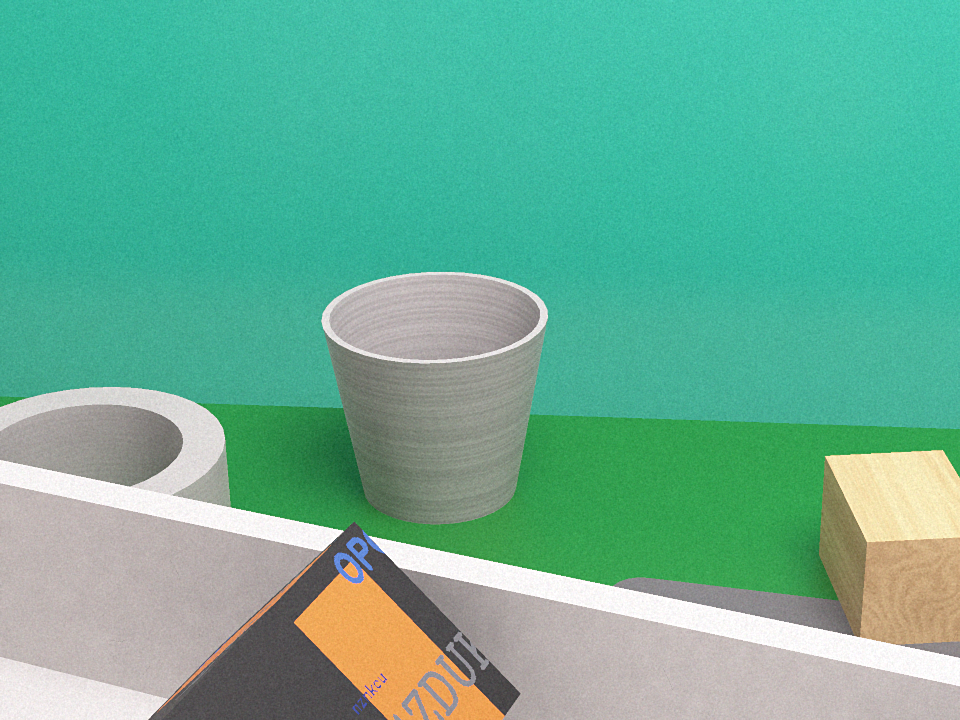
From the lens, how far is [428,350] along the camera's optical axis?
2.711 feet

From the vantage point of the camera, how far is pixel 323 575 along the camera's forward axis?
21.78 inches

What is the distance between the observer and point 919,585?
69.1 cm

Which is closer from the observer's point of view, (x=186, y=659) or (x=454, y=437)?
(x=186, y=659)

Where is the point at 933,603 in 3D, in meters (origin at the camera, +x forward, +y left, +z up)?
(0.695, -0.159, -0.086)

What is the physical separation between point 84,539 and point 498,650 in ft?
0.492

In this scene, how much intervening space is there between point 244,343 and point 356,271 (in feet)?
0.233

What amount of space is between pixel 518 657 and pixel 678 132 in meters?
0.375

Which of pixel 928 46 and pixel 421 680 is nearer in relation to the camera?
pixel 421 680

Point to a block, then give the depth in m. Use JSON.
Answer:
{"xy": [894, 544], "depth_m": 0.683}

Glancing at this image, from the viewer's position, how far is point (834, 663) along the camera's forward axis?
0.561 meters

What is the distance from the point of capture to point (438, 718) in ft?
1.798

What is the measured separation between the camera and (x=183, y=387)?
1.001 m

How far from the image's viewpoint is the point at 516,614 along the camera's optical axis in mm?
599

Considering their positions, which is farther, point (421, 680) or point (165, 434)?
point (165, 434)

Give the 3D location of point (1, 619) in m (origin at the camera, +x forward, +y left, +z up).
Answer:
(0.691, 0.167, -0.091)

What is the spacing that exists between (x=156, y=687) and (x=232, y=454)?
183 mm

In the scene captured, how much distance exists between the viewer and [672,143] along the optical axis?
917mm
